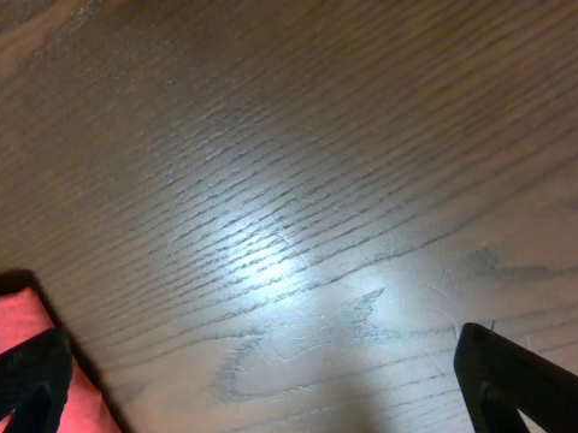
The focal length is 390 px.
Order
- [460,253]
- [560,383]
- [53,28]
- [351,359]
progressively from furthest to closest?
[351,359] → [460,253] → [53,28] → [560,383]

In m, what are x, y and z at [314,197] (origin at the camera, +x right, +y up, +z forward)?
(0.012, 0.009, 0.191)

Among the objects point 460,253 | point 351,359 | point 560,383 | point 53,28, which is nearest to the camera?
point 560,383

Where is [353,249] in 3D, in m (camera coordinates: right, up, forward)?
(0.033, -0.017, 0.204)

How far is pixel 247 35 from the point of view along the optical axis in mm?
160

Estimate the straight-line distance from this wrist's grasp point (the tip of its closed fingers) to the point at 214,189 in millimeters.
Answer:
109

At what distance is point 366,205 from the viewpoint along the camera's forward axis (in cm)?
19.3

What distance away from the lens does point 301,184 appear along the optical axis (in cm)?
18.8

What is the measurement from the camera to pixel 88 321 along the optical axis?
0.222 meters

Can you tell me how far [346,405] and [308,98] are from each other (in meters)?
0.193

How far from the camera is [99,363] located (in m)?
0.237

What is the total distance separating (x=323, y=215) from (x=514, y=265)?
103 millimetres

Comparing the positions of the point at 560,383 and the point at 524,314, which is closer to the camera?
the point at 560,383

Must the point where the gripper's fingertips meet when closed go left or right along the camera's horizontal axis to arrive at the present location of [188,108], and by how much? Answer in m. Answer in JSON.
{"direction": "left", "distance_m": 0.038}

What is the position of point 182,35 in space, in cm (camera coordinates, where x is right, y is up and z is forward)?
(-4.4, 7.5, 15.9)

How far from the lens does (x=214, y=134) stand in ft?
0.580

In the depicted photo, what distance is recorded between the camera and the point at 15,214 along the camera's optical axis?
0.192m

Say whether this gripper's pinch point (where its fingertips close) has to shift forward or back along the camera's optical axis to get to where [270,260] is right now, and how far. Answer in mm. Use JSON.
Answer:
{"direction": "forward", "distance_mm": 111}

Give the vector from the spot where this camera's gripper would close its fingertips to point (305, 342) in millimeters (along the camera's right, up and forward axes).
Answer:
(16, -39, 135)

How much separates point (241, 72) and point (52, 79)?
84mm

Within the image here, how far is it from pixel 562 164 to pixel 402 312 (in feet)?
0.343

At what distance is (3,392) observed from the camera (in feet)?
0.230

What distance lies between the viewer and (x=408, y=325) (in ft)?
0.739

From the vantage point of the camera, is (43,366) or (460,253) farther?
(460,253)

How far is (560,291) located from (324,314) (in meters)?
0.125

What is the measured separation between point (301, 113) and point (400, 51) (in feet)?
0.155

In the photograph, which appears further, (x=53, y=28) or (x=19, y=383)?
(x=53, y=28)
